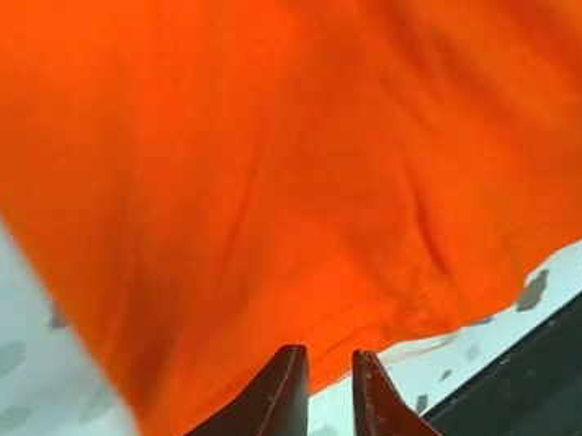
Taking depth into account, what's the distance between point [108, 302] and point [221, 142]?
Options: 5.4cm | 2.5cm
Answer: 5.4cm
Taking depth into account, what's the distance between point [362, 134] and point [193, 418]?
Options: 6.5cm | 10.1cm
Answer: 10.1cm
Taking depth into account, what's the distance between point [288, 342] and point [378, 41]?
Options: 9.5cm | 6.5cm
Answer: 9.5cm
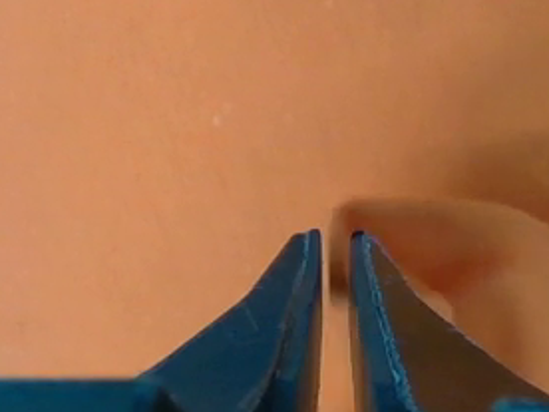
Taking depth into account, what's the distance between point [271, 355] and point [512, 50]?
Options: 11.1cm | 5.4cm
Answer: 11.1cm
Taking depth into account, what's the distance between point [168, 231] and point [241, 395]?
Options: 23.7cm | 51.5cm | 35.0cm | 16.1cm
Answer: 16.1cm
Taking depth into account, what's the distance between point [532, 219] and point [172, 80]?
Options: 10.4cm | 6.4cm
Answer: 10.4cm
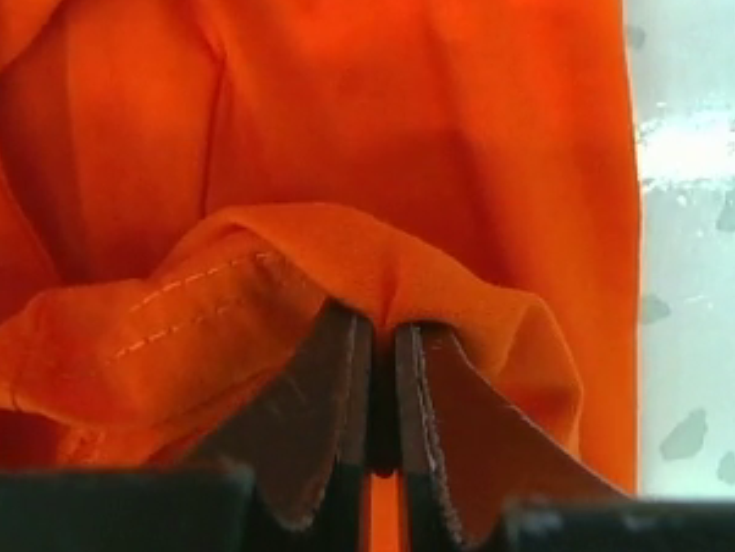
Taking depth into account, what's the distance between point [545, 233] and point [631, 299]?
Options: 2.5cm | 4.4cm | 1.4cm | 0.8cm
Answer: 2.5cm
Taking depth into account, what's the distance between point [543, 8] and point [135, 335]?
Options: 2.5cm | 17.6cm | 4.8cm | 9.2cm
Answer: 9.2cm
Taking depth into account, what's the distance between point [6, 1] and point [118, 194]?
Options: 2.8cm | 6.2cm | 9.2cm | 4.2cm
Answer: 4.2cm
